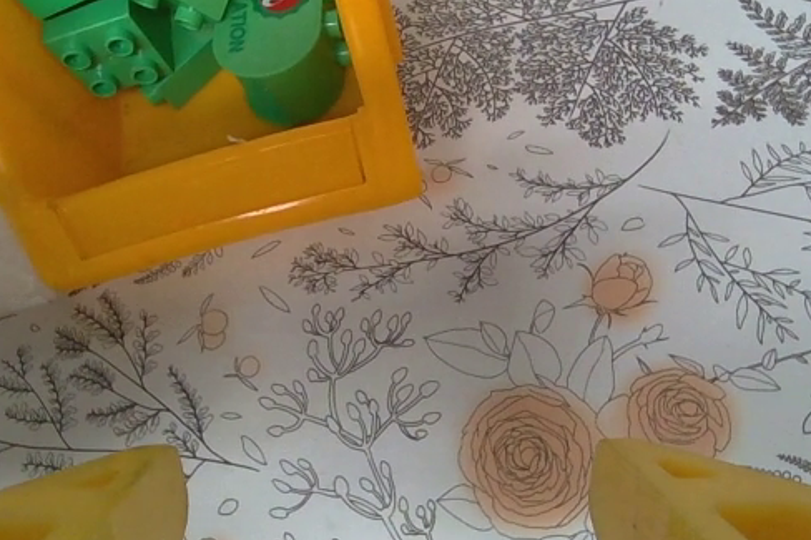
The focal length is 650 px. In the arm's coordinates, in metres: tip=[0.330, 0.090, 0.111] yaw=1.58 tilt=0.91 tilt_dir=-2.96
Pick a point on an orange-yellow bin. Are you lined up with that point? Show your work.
Orange-yellow bin: pixel (112, 188)
Where the gripper would land if it went straight down: (464, 503)
Offset right in the image ≈ -0.089 m
Offset up in the image ≈ 0.084 m
Image right, in the arm's axes = (cos(yaw), sin(yaw)) = (cos(1.58), sin(1.58)) = (-0.009, 1.000)
Image up, in the arm's axes = (-sin(yaw), cos(yaw)) = (-1.000, -0.009)
Move = offset right * image right + offset up * image up = -0.089 * (-0.009, 1.000) + 0.084 * (-1.000, -0.009) = (-0.083, -0.090) m
Goal = tip + move = (0.330, 0.090) + (-0.083, -0.090) = (0.247, 0.000) m
Distance to move = sqrt((-0.083)^2 + (-0.090)^2) = 0.122 m
Lined up (within 0.02 m)? 0.122 >= 0.02, so no
